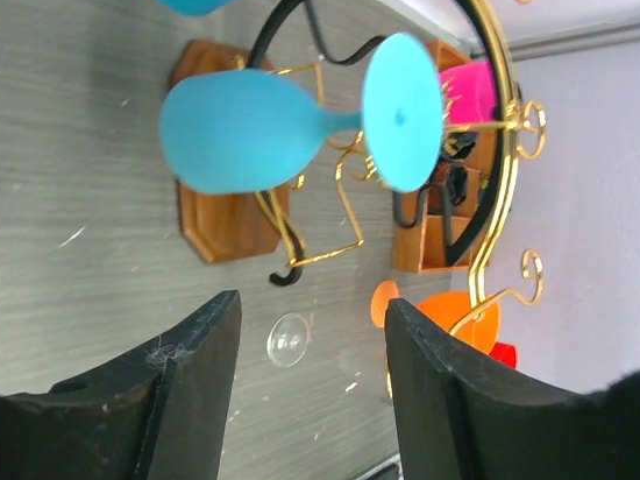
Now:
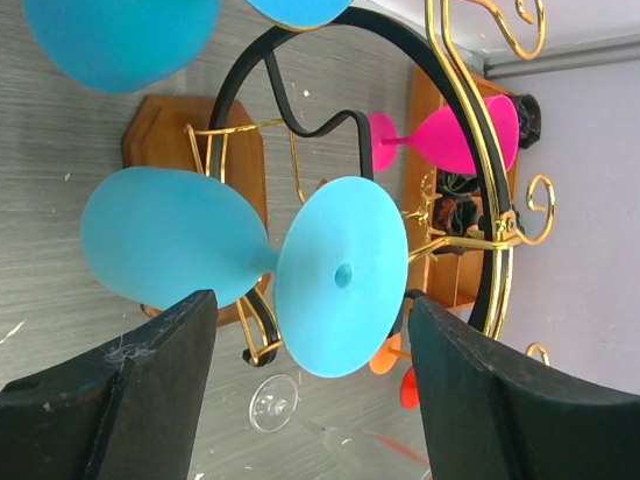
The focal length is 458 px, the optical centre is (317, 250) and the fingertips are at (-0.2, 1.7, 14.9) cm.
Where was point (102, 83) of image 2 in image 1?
out of view
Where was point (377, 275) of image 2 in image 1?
[423, 120]
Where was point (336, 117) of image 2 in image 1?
[366, 45]
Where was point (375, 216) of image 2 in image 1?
[423, 74]
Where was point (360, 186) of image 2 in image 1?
[410, 48]
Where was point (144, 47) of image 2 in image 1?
out of view
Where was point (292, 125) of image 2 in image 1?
[328, 55]
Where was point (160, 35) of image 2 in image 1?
out of view
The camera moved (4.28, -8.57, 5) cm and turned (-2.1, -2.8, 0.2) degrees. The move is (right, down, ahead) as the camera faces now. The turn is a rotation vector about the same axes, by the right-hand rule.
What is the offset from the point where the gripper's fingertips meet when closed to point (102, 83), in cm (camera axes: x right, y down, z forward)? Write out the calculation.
In image 1: out of view, so can't triangulate
Estimated depth ~ 25.4 cm
Right of the camera ~ -12.1 cm
Down from the camera ~ -9.4 cm
Offset = (right, down, depth) - fingertips = (-12.1, -9.4, 25.4) - (-0.2, 1.7, 14.9) = (-11.9, -11.1, 10.5) cm
Between the fingers? no
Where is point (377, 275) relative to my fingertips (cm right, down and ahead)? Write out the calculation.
In image 1: (423, 120)
Lens distortion: small
With the camera's turn undone = (423, 120) rotated by (2.1, 2.8, -0.2) degrees = (448, 99)
Parallax in y = 99 - 275 = -176 px
Pixels from centre = 99 - 250 = -151 px
Depth = (focal length * move down - pixels from centre * move ahead) / parallax = (458 * (-8.57) - (-151) * 5) / (-176) = (-3925.06 - (-755)) / (-176) = -3170.06 / (-176) = 18.0 cm
Right of the camera = (x - centre x) * depth / focal length = (377 - 317) * 18.0 / 458 = 2.4 cm
Down from the camera = (y - centre y) * depth / focal length = (275 - 250) * 18.0 / 458 = 1.0 cm
Offset = (right, down, depth) - fingertips = (2.4, 1.0, 18.0) - (-0.2, 1.7, 14.9) = (2.6, -0.7, 3.1) cm
Between the fingers? no
